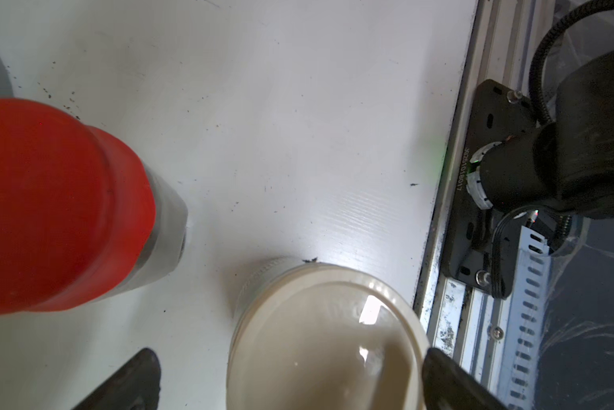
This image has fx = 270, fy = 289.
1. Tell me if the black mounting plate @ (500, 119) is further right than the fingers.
Yes.
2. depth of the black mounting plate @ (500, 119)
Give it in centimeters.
The depth is 26.9 centimeters.
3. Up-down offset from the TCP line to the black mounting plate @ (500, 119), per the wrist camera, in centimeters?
Looks like 4.4 centimeters up.
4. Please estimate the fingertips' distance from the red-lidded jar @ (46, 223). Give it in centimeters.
The red-lidded jar @ (46, 223) is 8.9 centimeters away.
